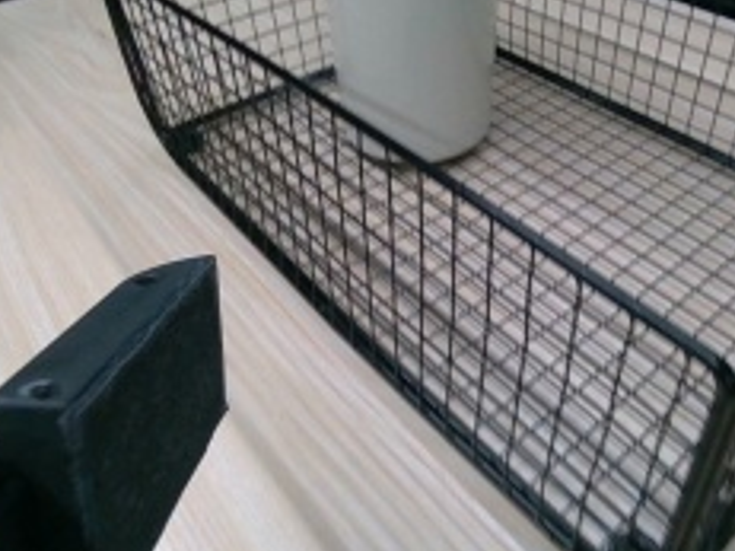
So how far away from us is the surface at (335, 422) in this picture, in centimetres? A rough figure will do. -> Close to 24 centimetres.
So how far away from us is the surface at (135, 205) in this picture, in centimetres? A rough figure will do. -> Close to 34 centimetres.
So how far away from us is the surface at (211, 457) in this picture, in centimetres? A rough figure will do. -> Close to 24 centimetres.
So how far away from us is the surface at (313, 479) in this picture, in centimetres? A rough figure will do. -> Close to 23 centimetres.
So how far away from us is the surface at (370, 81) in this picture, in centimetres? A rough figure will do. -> Close to 31 centimetres.
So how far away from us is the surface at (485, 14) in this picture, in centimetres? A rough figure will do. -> Close to 30 centimetres.
